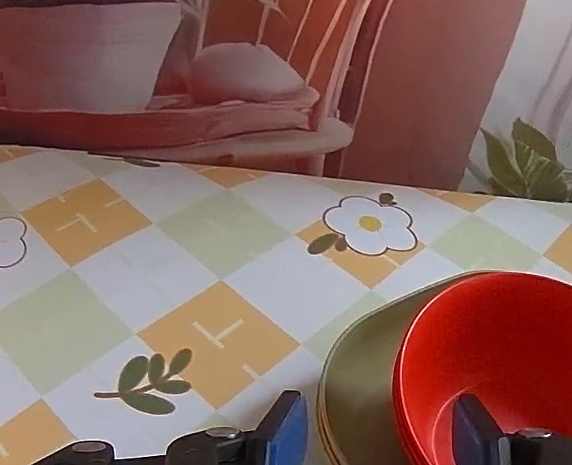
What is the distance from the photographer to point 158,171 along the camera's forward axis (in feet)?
1.28

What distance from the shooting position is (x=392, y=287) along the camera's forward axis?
0.34 m

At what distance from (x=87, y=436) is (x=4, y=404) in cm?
4.4

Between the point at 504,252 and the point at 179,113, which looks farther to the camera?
the point at 179,113

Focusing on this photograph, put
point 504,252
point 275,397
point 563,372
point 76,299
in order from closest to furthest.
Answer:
point 563,372 → point 275,397 → point 76,299 → point 504,252

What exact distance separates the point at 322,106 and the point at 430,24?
0.11 metres

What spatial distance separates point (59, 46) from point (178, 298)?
0.22 metres

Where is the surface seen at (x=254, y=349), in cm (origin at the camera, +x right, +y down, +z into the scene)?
(-1.6, 5.7, 29.4)

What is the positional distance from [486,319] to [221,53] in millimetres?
302

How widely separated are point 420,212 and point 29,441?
275mm

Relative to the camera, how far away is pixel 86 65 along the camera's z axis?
42.0 cm

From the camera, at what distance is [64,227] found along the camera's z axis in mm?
333

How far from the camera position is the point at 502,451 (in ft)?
0.32

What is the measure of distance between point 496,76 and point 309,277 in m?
0.28

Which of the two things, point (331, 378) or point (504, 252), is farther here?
point (504, 252)

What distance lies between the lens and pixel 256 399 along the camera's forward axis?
274mm

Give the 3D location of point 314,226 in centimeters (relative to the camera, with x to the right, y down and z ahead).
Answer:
(1.7, -0.4, 36.6)

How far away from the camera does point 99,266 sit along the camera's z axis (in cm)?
31.8

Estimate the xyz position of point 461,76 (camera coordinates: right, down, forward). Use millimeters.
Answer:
(145, -132, 486)

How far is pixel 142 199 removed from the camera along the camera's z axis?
0.36 metres

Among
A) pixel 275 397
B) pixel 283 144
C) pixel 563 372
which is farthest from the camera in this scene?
pixel 283 144

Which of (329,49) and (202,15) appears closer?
(202,15)

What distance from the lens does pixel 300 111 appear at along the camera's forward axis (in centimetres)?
49.0
